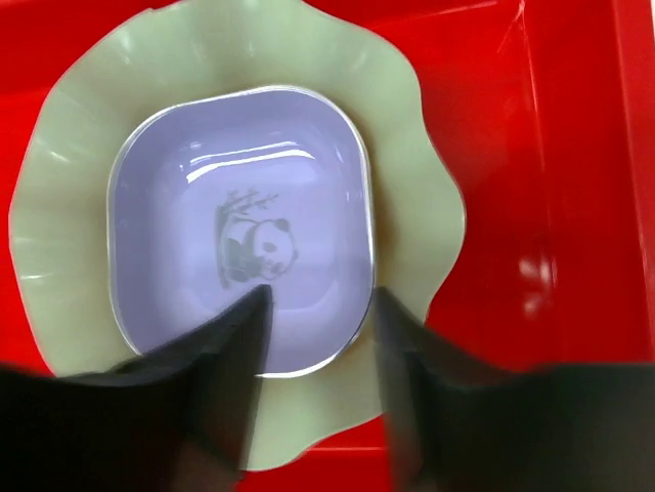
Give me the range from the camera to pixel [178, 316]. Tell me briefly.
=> It's roughly 218 millimetres from the lens.
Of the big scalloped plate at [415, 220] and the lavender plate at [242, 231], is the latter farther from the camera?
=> Yes.
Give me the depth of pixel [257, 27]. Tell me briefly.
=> Its depth is about 186 millimetres.
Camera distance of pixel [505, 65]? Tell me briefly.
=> Somewhere near 225 millimetres.
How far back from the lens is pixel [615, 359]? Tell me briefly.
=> Depth: 172 millimetres.
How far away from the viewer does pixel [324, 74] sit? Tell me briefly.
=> About 186 millimetres from the camera.
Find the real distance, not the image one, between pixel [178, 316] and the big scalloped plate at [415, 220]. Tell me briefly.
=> Straight line: 137 millimetres.
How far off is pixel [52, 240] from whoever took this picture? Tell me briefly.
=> 207 millimetres from the camera.
